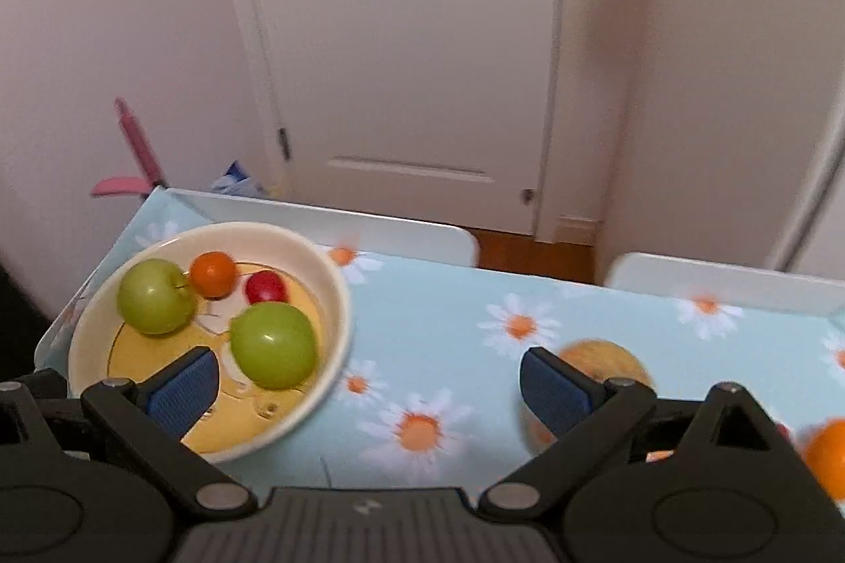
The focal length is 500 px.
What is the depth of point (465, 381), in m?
0.298
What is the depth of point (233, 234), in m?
0.377
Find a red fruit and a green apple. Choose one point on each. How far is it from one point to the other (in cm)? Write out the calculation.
Red fruit: pixel (264, 284), depth ≈ 33.6 cm
Green apple: pixel (153, 298), depth ≈ 31.1 cm
Offset in the image plane ≈ 7.4 cm
Depth offset = 33.6 - 31.1 = 2.5 cm
Straight-line distance = sqrt(offset in the image plane^2 + depth offset^2) = sqrt(7.4^2 + 2.5^2) = 7.8 cm
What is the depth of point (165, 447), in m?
0.067
